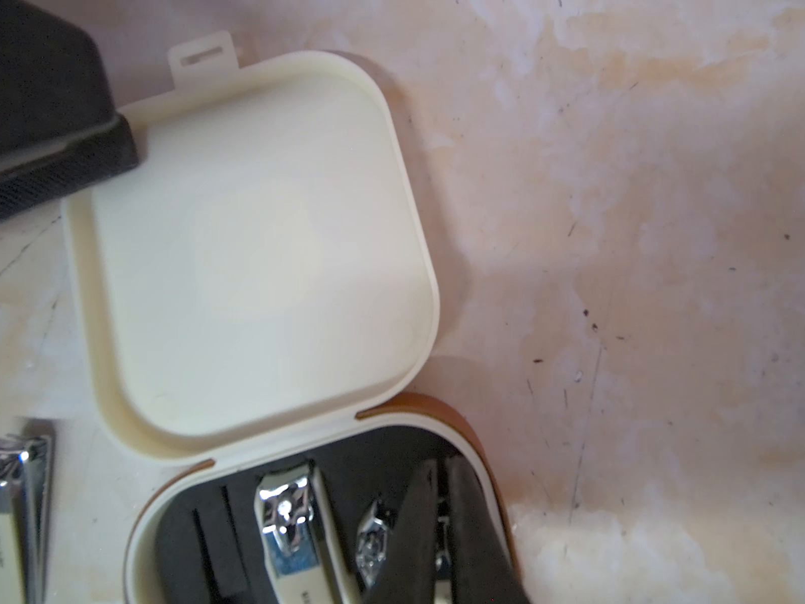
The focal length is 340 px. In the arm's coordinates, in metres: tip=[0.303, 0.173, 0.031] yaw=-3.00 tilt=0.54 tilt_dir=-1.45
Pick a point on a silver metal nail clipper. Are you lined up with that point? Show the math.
Silver metal nail clipper: at (288, 519)
Going straight down, the gripper lands at: (439, 474)
Error right in the image: about -0.045 m
Error up in the image: about -0.012 m
Image right, in the arm's axes = (cos(yaw), sin(yaw)) = (cos(-3.00), sin(-3.00)) = (-0.990, -0.141)
Image up, in the arm's axes = (-sin(yaw), cos(yaw)) = (0.141, -0.990)
Move = error right * image right + error up * image up = -0.045 * (-0.990, -0.141) + (-0.012) * (0.141, -0.990) = (0.043, 0.018) m
Goal = tip + move = (0.303, 0.173) + (0.043, 0.018) = (0.346, 0.191) m
Distance to move = sqrt(0.043^2 + 0.018^2) = 0.047 m
Lined up (within 0.02 m)? 0.047 >= 0.02, so no
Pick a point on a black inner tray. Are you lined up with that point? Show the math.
Black inner tray: at (178, 534)
Going straight down, the gripper lands at: (439, 474)
Error right in the image: about -0.083 m
Error up in the image: about -0.020 m
Image right, in the arm's axes = (cos(yaw), sin(yaw)) = (cos(-3.00), sin(-3.00)) = (-0.990, -0.141)
Image up, in the arm's axes = (-sin(yaw), cos(yaw)) = (0.141, -0.990)
Move = error right * image right + error up * image up = -0.083 * (-0.990, -0.141) + (-0.020) * (0.141, -0.990) = (0.079, 0.032) m
Goal = tip + move = (0.303, 0.173) + (0.079, 0.032) = (0.382, 0.205) m
Distance to move = sqrt(0.079^2 + 0.032^2) = 0.085 m
Lined up (within 0.02 m)? 0.085 >= 0.02, so no
